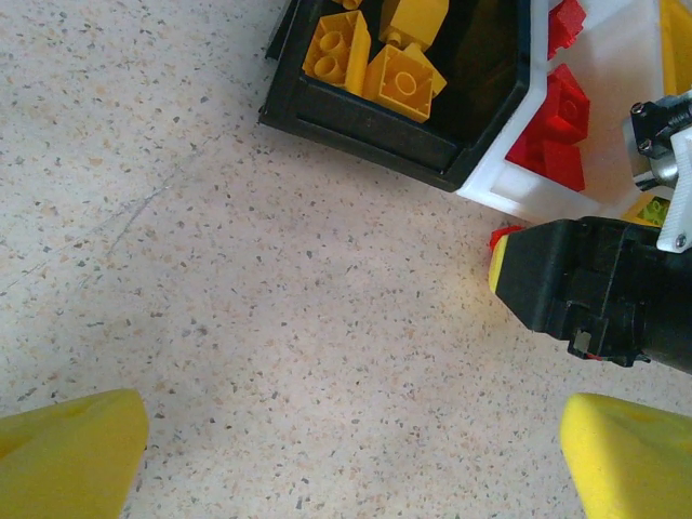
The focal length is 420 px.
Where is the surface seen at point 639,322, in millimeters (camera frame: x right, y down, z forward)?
(128, 28, 182)

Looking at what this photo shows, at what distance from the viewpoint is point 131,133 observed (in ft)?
0.65

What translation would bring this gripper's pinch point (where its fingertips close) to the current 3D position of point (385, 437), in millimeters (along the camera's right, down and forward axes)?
(20, 64, 137)

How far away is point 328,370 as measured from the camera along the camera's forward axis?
222 millimetres

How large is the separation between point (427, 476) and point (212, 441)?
0.406ft

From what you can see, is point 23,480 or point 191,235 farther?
point 191,235

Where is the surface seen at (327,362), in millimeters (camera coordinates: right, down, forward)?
(-10, 55, 222)

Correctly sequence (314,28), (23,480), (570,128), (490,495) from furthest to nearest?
(570,128) > (490,495) > (314,28) > (23,480)

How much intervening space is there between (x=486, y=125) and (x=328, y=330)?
13.7 cm

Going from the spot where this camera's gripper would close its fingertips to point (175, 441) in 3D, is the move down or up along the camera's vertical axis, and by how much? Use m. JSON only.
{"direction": "down", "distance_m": 0.047}

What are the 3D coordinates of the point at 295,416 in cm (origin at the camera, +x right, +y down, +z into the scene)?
(-2.5, 7.9, 21.0)

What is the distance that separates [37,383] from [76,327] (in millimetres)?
25

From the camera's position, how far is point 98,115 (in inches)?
7.61

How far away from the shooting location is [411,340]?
248mm

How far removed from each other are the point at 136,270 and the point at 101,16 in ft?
0.41

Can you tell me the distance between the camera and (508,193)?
9.95 inches

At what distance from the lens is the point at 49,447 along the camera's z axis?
6.6cm

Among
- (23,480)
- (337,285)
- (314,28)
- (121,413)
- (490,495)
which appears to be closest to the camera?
(23,480)

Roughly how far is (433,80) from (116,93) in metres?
0.17

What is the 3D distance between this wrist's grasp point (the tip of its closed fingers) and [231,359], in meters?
0.12

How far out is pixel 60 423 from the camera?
0.07m

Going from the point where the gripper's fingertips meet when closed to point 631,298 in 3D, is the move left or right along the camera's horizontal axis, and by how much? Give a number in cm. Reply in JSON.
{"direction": "right", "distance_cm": 12.2}

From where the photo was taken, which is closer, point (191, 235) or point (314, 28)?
point (314, 28)

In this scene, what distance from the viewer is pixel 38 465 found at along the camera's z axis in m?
0.06

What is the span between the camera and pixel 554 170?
27.9 centimetres

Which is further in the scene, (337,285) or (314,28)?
(337,285)

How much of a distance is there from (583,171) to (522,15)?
13.0 centimetres
